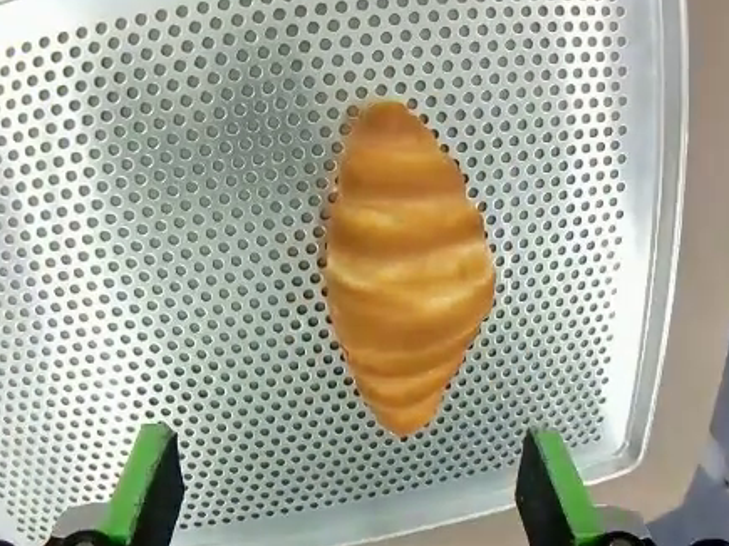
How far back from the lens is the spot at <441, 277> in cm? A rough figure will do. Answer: Depth: 22 cm.
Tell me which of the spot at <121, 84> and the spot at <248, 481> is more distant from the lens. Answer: The spot at <248, 481>, it's more distant.
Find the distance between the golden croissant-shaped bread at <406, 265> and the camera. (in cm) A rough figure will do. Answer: About 22 cm from the camera.
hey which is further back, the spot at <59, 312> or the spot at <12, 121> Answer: The spot at <59, 312>, it's more distant.
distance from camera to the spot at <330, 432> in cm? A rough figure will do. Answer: Somewhere near 30 cm.
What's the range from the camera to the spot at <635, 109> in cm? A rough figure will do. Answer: Roughly 26 cm.
